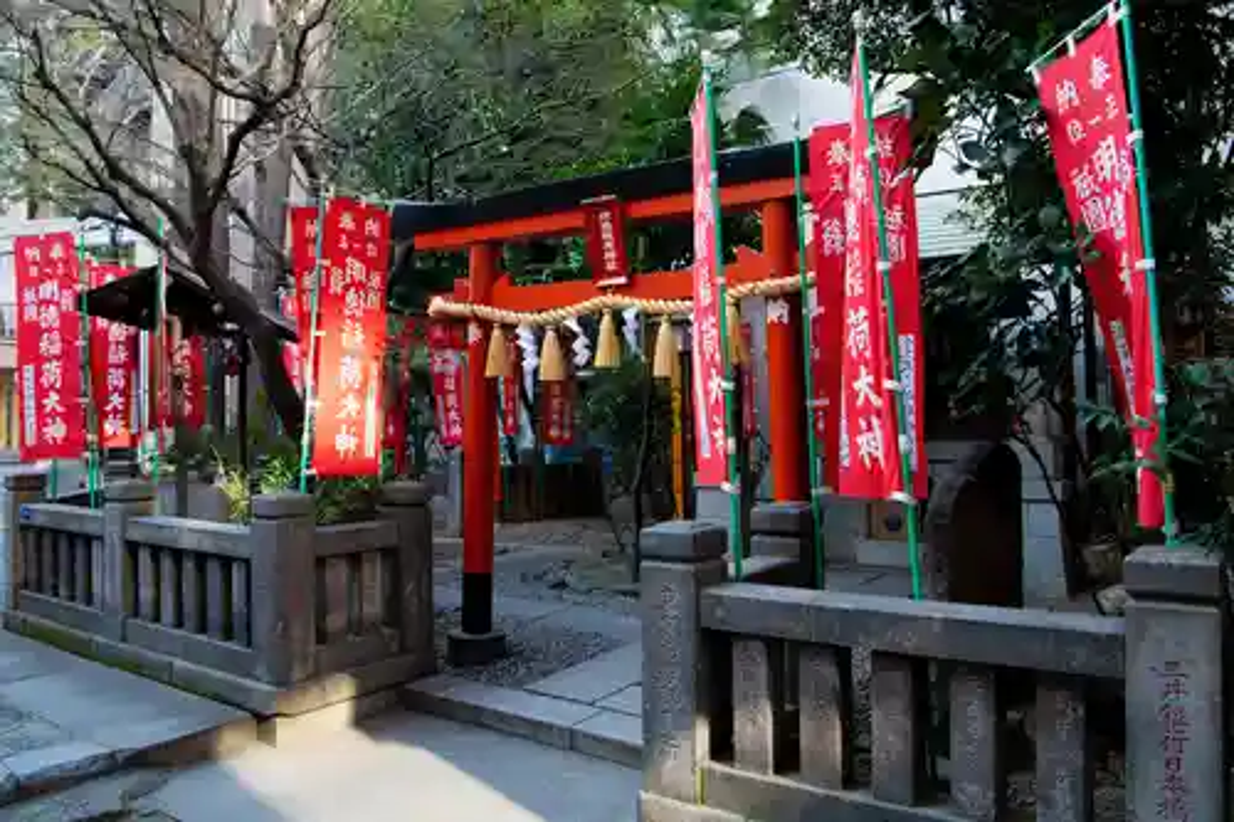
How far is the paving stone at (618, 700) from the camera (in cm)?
641.8
